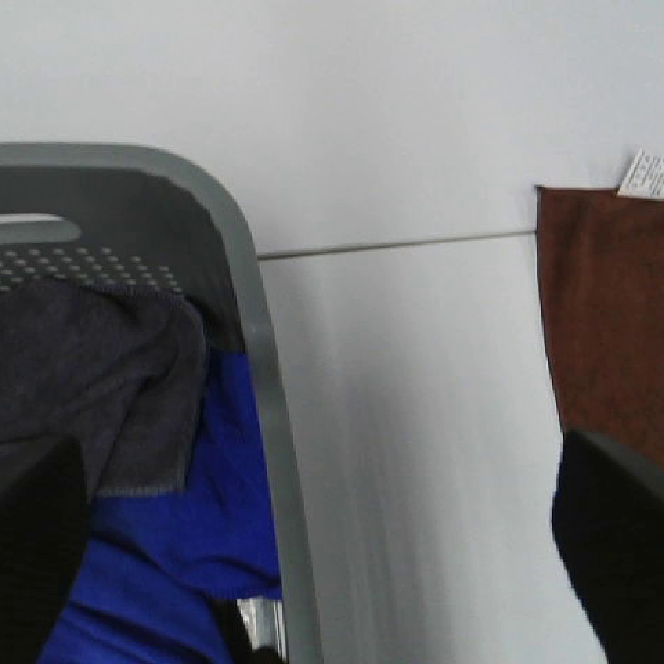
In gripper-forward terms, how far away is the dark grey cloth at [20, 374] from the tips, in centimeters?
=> I'd say 19.6 centimeters.
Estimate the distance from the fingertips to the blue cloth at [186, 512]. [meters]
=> Close to 0.226 meters.
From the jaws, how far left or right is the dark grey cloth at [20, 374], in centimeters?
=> 14.1 centimeters to the left to line up with the dark grey cloth at [20, 374].
